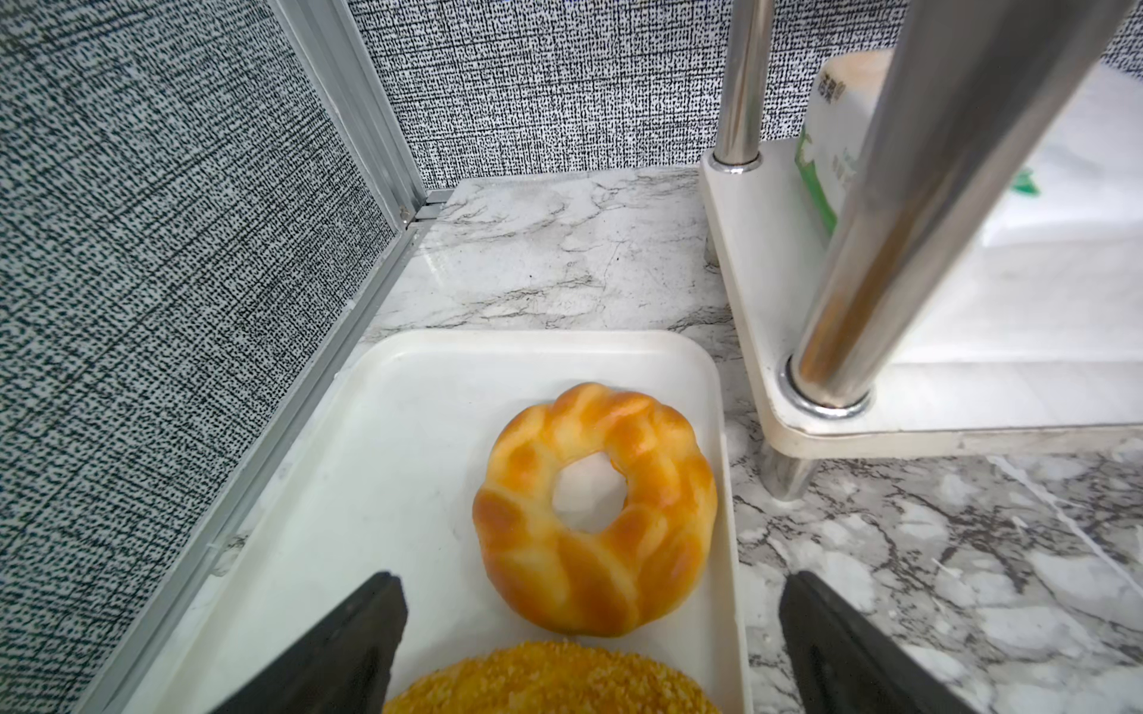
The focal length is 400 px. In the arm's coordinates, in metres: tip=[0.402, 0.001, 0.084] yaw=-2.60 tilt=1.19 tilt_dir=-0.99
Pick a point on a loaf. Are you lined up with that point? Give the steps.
Loaf: pixel (550, 677)
Where the gripper would land if it went straight down: (602, 634)
Offset right in the image ≈ -0.015 m
Offset up in the image ≈ -0.013 m
Image right, in the arm's axes = (cos(yaw), sin(yaw)) = (cos(-2.60), sin(-2.60)) = (-0.857, -0.516)
Image up, in the arm's axes = (-sin(yaw), cos(yaw)) = (0.516, -0.857)
Move = offset right × image right + offset up × image up = -0.015 × (-0.857, -0.516) + (-0.013) × (0.516, -0.857) = (0.006, 0.019) m
Goal = tip + move = (0.402, 0.001) + (0.006, 0.019) = (0.408, 0.020) m
Distance to move = √(0.006² + 0.019²) = 0.01992 m
Lined up (within 0.02 m)? 0.01992 < 0.02, so yes
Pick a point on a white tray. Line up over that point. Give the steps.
White tray: pixel (402, 432)
Where the gripper would land if it went straight down: (602, 634)
Offset right in the image ≈ -0.111 m
Offset up in the image ≈ 0.097 m
Image right, in the arm's axes = (cos(yaw), sin(yaw)) = (cos(-2.60), sin(-2.60)) = (-0.857, -0.516)
Image up, in the arm's axes = (-sin(yaw), cos(yaw)) = (0.516, -0.857)
Move = offset right × image right + offset up × image up = -0.111 × (-0.857, -0.516) + 0.097 × (0.516, -0.857) = (0.145, -0.026) m
Goal = tip + move = (0.402, 0.001) + (0.145, -0.026) = (0.547, -0.025) m
Distance to move = √(0.145² + (-0.026)²) = 0.147 m
Lined up to begin with (within 0.02 m)? 0.147 ≥ 0.02, so no
